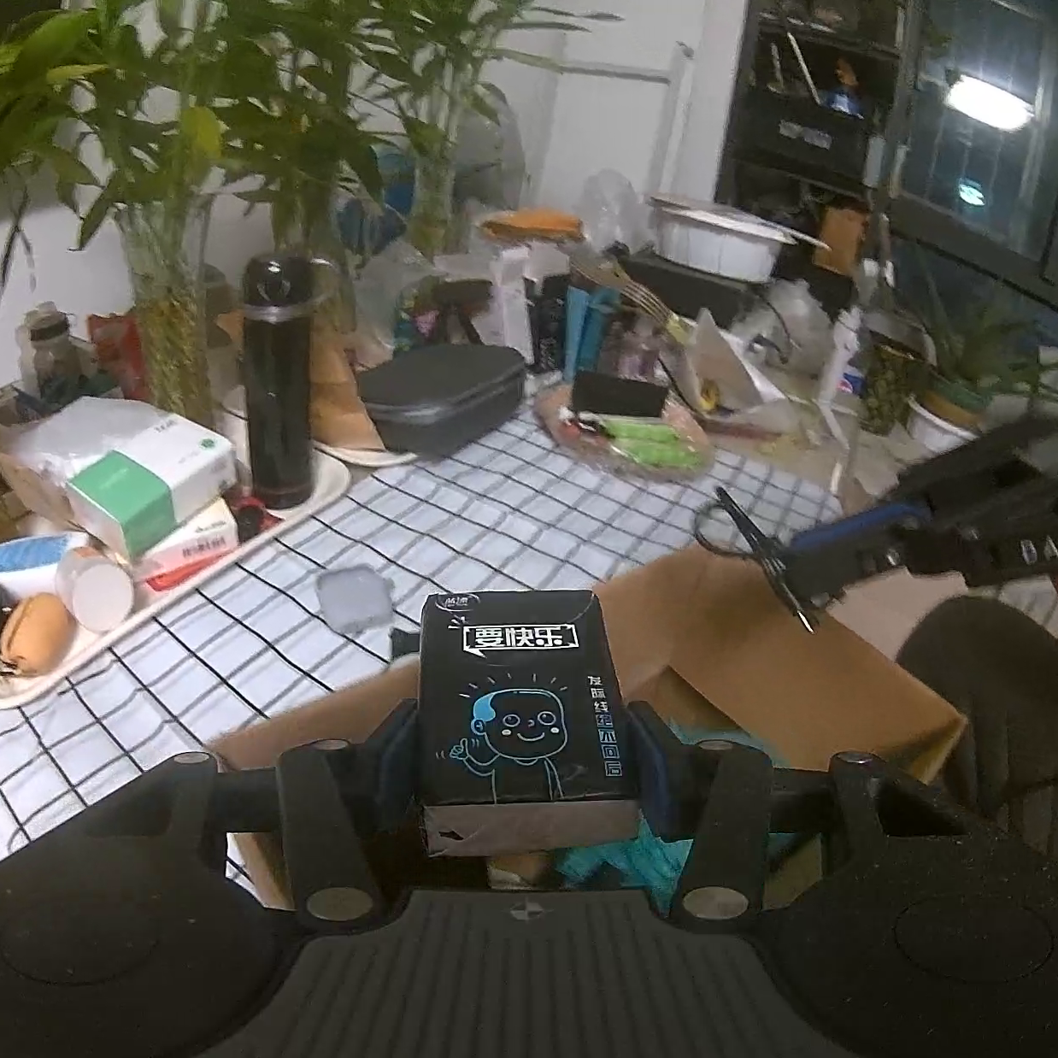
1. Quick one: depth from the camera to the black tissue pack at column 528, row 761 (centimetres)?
13.2
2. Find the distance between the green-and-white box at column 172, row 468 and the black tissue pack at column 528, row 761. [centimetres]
46.1
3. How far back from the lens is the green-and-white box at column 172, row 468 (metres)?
0.465
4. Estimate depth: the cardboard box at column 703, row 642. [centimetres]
33.9
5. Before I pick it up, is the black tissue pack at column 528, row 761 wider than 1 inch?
Yes.
